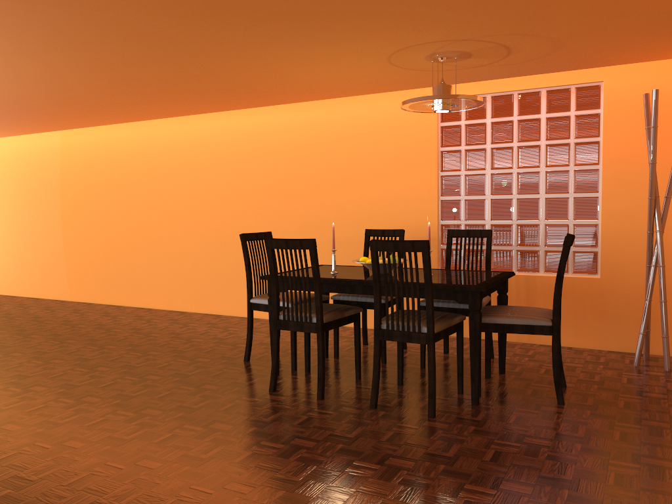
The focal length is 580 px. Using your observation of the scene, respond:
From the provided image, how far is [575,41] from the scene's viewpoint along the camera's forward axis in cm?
274

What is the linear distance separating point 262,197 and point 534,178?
7.26ft

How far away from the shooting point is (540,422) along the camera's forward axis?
2534mm

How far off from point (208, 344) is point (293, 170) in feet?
5.21

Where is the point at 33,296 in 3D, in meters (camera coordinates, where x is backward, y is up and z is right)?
(-6.51, -0.50, -3.38)

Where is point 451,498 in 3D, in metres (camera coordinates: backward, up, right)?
(-1.89, -0.80, 0.38)

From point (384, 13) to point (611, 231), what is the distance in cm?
224

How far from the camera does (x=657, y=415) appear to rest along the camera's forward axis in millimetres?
2597

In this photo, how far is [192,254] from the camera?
5.36m

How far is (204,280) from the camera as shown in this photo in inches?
209

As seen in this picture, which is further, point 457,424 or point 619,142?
point 619,142

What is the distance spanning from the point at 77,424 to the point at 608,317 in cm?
314

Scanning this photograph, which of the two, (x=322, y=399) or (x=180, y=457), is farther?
(x=322, y=399)

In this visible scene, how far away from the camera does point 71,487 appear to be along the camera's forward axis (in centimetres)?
201

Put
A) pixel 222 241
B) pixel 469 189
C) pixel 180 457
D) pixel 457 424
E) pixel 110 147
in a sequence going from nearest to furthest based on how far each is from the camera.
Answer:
pixel 180 457 → pixel 457 424 → pixel 469 189 → pixel 222 241 → pixel 110 147

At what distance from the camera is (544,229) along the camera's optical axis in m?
3.90

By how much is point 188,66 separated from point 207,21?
30.8 inches

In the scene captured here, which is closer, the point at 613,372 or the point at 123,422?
the point at 123,422

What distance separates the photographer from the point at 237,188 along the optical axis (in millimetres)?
5066

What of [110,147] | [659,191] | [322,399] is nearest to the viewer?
[322,399]

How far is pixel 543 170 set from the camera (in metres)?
3.88

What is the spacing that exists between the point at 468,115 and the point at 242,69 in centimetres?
171

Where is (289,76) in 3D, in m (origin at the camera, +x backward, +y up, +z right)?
(-3.38, 1.02, -0.27)
